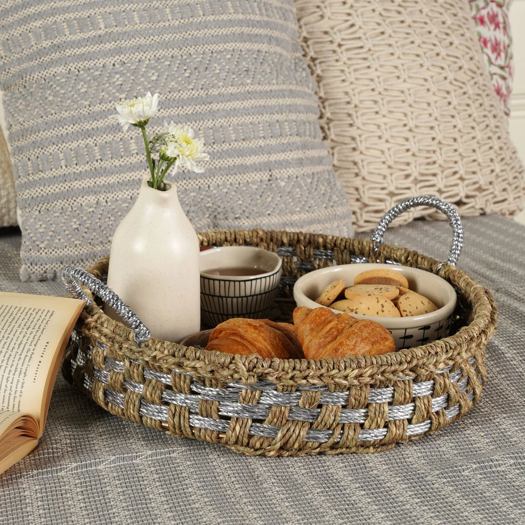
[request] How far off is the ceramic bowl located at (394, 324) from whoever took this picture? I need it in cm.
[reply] 78.1 cm
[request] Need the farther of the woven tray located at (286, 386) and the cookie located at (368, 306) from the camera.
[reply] the cookie
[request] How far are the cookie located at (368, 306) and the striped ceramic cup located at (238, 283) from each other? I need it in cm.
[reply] 13.3 cm
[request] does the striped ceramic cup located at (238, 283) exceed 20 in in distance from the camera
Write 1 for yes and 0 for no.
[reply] 1
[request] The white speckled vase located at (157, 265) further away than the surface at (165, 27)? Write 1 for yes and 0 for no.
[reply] 0
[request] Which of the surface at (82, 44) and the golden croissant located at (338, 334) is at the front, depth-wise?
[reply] the golden croissant located at (338, 334)
